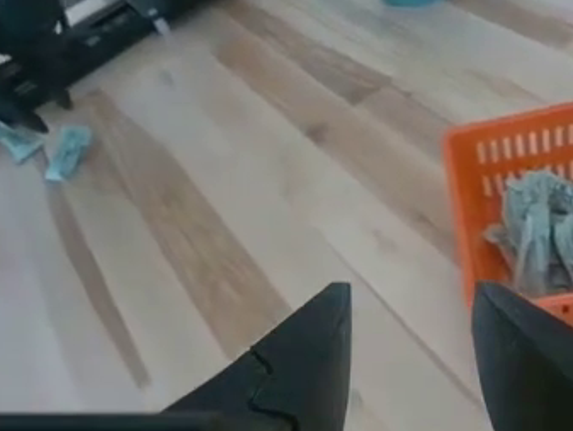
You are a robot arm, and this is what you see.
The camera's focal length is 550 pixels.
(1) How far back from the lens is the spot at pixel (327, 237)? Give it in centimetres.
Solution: I'd say 35.7 cm.
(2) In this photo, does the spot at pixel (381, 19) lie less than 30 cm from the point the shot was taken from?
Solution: nope
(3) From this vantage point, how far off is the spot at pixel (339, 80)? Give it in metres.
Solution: Looks like 0.451 m.
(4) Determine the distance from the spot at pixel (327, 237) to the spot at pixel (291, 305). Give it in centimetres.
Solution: Somewhere around 5.0 cm.
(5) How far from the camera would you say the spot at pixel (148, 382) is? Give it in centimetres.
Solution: I'd estimate 34.4 cm.
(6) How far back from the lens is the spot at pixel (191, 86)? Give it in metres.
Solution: Somewhere near 0.526 m.
